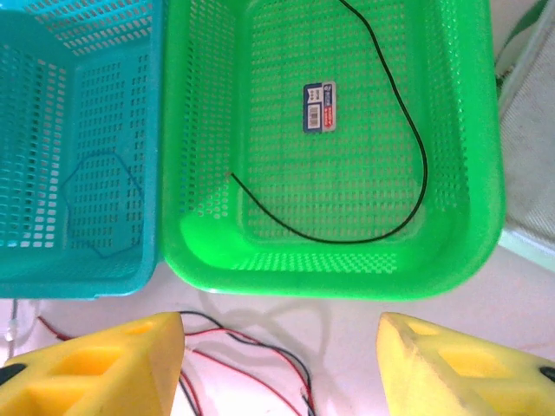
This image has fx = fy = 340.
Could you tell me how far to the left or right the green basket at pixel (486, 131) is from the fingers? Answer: That's 13.4 centimeters right.
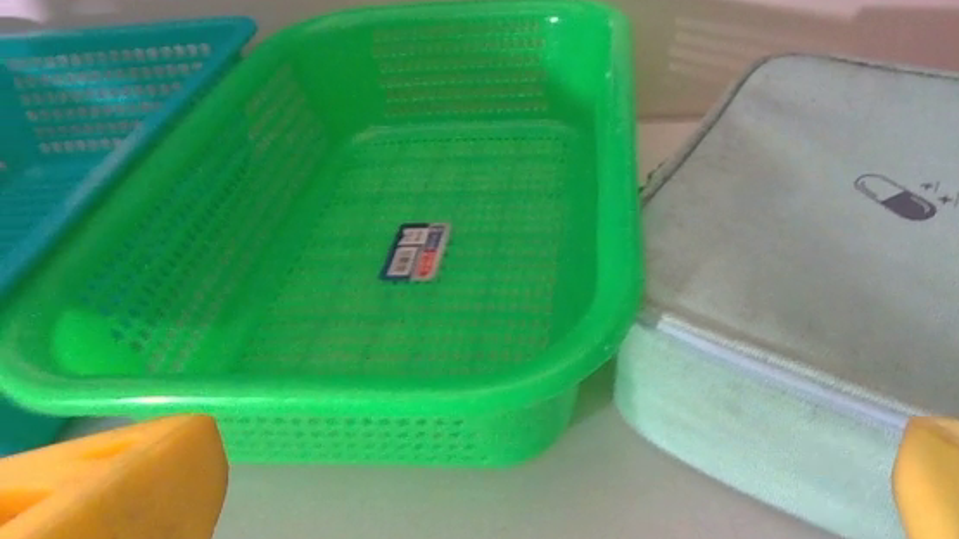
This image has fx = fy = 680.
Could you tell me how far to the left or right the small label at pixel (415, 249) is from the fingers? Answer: That's 8.8 centimeters left.
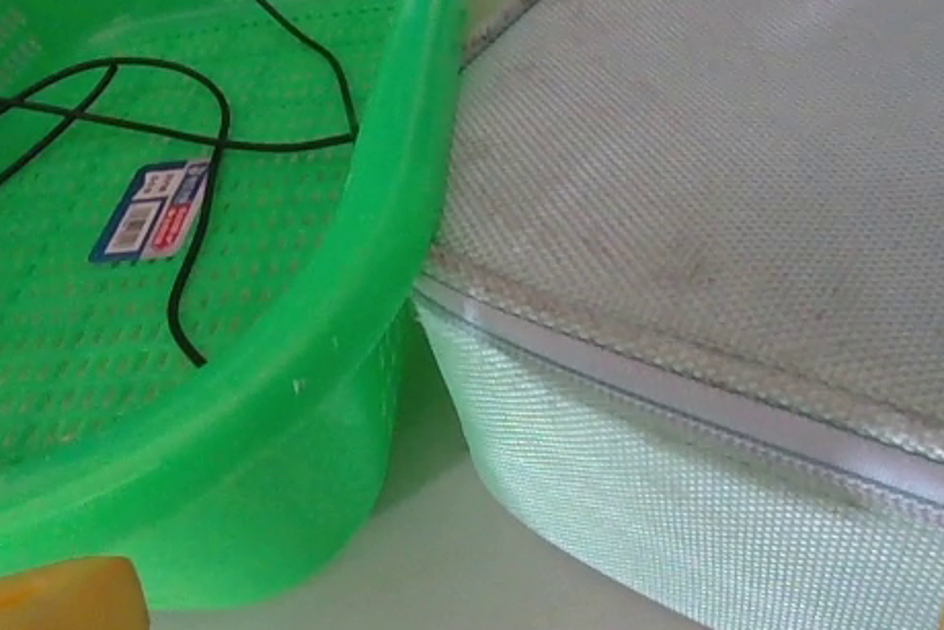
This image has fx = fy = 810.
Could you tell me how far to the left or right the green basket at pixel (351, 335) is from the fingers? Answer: That's 2.6 centimeters left.
